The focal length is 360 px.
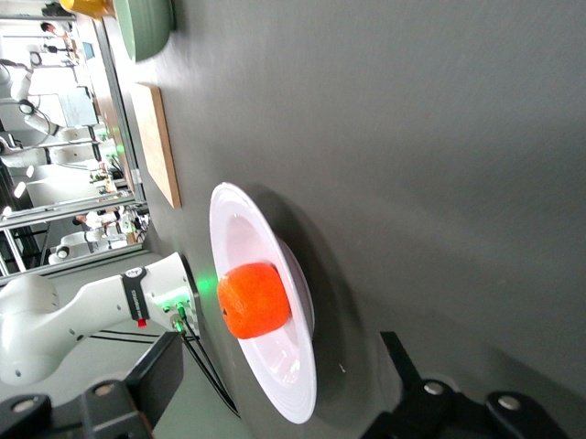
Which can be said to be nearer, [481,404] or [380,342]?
[481,404]

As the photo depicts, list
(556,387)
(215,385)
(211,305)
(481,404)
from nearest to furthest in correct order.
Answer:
1. (481,404)
2. (556,387)
3. (211,305)
4. (215,385)

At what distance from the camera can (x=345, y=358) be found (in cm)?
26.0

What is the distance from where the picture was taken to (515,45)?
0.371ft

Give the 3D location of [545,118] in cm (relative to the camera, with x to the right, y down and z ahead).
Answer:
(7.9, -3.2, 11.1)

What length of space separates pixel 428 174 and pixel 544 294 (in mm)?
63

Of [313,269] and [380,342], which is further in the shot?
[313,269]

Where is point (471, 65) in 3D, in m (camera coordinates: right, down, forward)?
(0.064, -0.056, 0.127)

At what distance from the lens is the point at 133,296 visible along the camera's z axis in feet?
2.66

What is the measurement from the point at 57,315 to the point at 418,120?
2.764 feet

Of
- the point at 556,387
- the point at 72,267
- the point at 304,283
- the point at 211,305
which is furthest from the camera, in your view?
the point at 72,267

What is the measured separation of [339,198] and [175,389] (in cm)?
13.6

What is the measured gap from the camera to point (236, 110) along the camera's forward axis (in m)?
0.33

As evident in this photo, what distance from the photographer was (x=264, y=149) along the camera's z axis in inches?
11.76

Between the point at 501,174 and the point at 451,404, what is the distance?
80mm

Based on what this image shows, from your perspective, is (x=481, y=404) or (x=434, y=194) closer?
(x=481, y=404)

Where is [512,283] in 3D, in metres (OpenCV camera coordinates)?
(0.082, 0.024, 0.133)

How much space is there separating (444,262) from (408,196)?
0.113 feet

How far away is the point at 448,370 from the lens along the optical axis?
0.17m

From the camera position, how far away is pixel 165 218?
985 millimetres

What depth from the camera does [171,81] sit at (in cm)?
53.5

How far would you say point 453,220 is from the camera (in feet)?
0.49

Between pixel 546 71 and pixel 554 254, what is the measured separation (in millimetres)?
59
